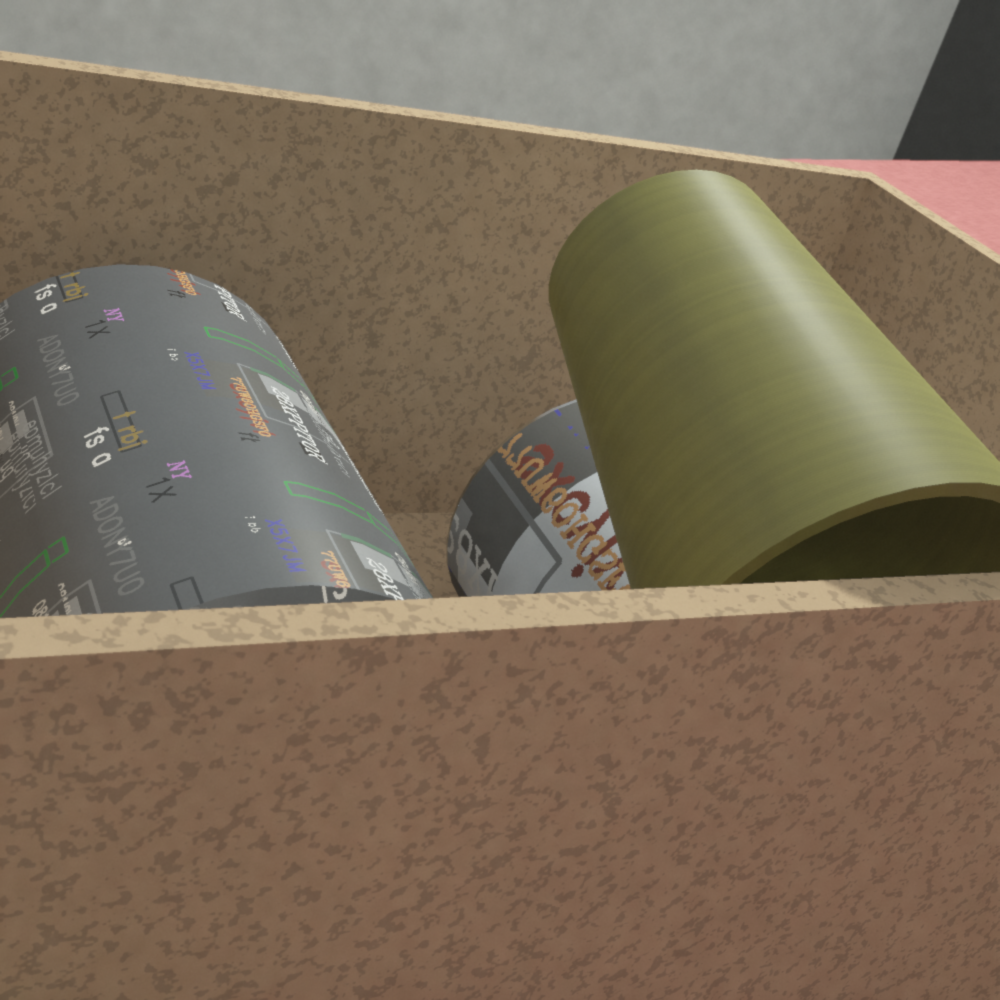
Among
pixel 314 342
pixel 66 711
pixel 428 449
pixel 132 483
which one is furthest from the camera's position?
pixel 428 449

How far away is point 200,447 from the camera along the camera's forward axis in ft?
0.789

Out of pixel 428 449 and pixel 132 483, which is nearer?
pixel 132 483

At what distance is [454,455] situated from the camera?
0.400 meters

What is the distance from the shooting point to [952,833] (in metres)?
0.238

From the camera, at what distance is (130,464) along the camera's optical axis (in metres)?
0.236

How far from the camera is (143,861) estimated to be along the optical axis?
6.32 inches

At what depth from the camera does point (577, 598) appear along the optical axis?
173mm

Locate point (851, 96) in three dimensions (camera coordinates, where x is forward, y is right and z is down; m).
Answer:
(3.011, 0.769, -0.882)

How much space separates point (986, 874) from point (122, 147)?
23.5 cm

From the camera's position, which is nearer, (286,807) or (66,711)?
(66,711)

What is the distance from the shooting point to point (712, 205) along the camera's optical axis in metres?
0.253

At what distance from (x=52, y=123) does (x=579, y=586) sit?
15.3cm

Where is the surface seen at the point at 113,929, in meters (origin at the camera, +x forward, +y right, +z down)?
(0.165, -0.046, 0.052)

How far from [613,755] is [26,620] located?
0.265 feet

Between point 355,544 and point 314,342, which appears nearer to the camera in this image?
point 355,544

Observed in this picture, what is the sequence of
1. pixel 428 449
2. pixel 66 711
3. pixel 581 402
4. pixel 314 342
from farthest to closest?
1. pixel 428 449
2. pixel 314 342
3. pixel 581 402
4. pixel 66 711

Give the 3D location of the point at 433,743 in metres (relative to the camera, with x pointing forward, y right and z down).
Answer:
(0.169, -0.008, 0.030)

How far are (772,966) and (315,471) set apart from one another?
0.388ft

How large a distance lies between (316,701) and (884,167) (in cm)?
89.6

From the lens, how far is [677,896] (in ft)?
0.698

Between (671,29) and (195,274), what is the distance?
2726 millimetres

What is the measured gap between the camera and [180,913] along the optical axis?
168mm
